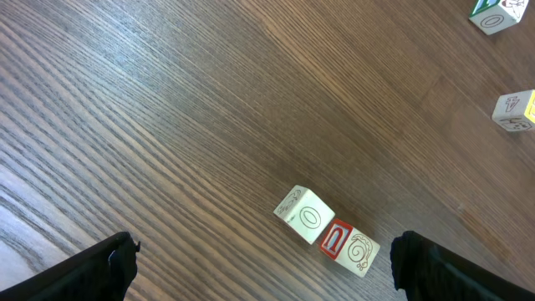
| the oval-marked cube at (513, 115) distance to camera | 26.8 cm |
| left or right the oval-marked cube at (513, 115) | Right |
